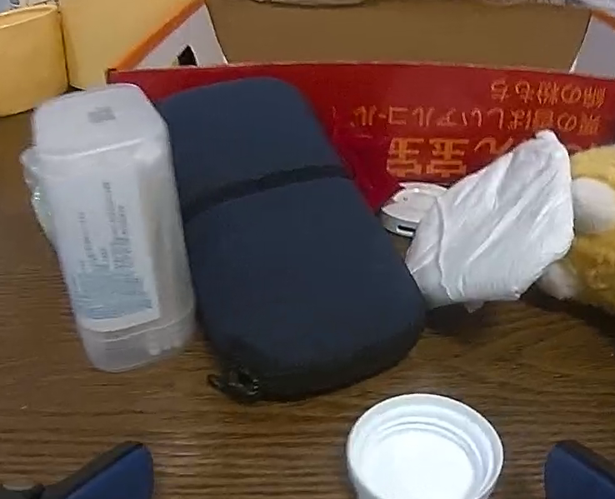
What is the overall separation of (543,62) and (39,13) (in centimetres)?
44.5

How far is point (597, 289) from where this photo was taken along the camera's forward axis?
8.15 inches

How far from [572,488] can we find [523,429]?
66mm

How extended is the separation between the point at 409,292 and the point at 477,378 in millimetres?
37

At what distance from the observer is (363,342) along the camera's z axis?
190mm

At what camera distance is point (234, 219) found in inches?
8.38

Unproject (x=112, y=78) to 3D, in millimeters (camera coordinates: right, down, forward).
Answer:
(-94, -83, 282)

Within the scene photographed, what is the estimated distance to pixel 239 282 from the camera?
0.652ft

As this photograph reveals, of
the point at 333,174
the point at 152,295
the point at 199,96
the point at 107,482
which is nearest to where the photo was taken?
the point at 107,482

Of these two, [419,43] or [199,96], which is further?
[419,43]

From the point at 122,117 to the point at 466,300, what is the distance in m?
0.127

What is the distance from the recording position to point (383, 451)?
6.20 inches

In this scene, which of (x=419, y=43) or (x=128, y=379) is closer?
(x=128, y=379)

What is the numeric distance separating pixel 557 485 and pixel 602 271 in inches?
4.05

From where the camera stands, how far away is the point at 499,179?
0.249m

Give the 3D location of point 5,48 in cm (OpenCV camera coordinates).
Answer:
(-24.5, -16.4, 44.3)

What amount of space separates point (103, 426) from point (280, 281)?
0.075m

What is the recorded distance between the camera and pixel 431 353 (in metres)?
0.213

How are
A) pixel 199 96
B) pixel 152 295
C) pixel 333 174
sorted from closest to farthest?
pixel 152 295, pixel 333 174, pixel 199 96

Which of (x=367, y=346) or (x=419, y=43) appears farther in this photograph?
(x=419, y=43)

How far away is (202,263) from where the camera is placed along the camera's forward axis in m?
0.207

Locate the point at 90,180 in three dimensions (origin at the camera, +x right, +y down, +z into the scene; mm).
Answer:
(-63, -21, 173)

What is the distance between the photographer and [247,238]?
0.208 m
